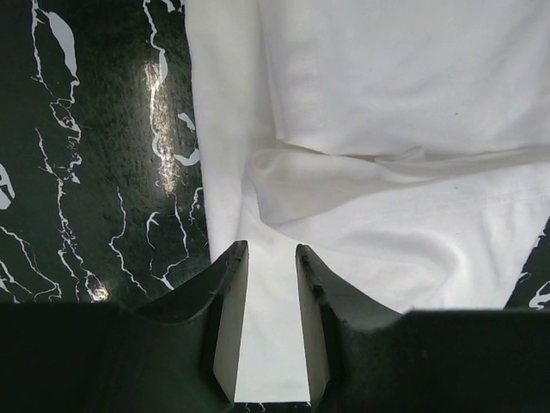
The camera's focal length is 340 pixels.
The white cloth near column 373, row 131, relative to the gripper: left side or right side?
right

